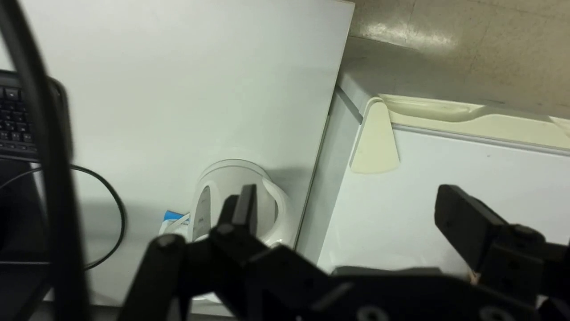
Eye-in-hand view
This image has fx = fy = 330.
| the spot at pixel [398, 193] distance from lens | 54.4 cm. |
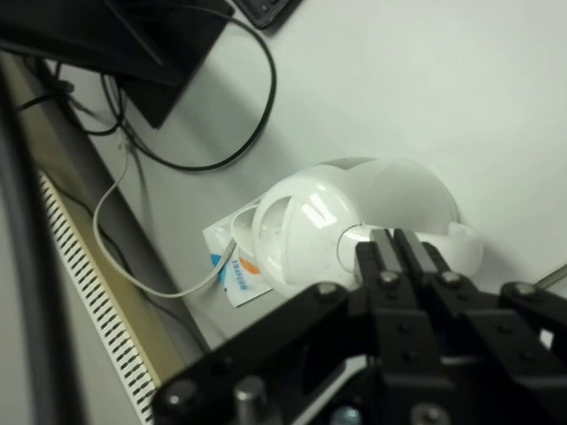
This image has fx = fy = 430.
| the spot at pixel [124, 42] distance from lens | 57.6 cm. |
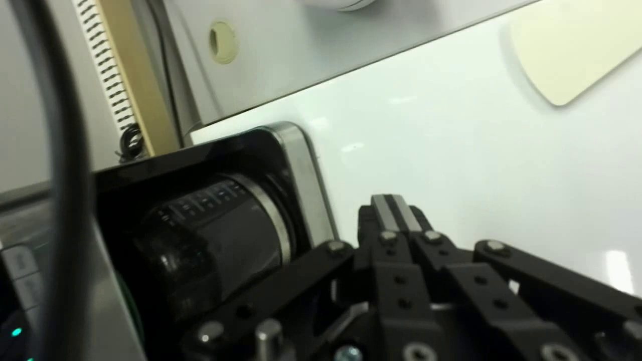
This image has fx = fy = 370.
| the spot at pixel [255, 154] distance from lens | 37.4 cm. |
